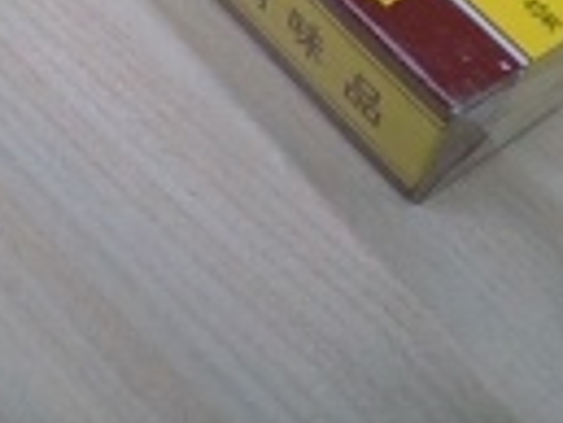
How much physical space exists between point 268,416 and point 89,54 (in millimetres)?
58

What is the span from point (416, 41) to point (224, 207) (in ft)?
0.108

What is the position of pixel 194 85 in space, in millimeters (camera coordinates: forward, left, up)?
(136, 13, 18)

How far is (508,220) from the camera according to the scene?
0.133 meters

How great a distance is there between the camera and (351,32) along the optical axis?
0.121 metres

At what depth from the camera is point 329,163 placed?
0.438ft

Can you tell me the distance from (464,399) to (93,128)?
0.197 feet

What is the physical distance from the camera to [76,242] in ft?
0.405

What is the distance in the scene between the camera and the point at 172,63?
5.43 inches

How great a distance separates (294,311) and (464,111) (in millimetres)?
32

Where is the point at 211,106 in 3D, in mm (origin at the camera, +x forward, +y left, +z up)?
(135, 10, 15)

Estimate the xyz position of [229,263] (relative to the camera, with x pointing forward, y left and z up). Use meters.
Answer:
(0.125, 0.007, -0.007)

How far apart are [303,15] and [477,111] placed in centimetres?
2.7

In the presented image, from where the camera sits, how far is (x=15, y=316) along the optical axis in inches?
4.64

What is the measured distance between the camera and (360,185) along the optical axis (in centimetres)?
13.2

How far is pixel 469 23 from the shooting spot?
118mm

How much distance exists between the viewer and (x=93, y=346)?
11.8cm
